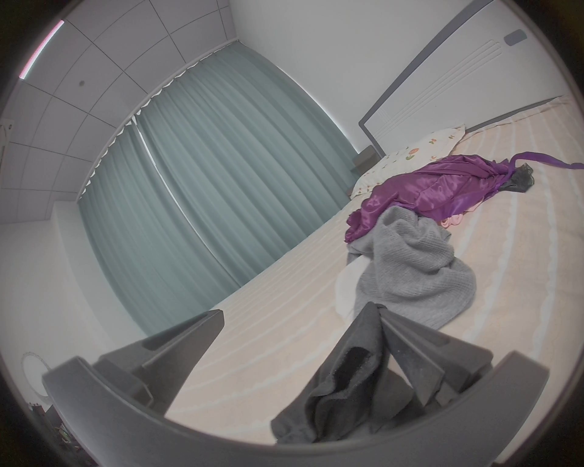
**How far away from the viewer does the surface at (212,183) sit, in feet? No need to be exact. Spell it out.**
four feet

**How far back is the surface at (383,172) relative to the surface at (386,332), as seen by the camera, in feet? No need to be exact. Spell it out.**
two feet

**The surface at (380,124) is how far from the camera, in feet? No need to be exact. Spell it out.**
three feet

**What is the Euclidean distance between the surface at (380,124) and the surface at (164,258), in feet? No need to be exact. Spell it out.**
seven feet

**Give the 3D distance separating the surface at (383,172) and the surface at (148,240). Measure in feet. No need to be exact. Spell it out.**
seven feet

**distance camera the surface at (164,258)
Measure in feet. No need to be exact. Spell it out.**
four feet

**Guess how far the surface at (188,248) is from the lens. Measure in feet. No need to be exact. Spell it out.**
four feet

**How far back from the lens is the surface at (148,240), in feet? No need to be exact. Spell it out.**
four feet

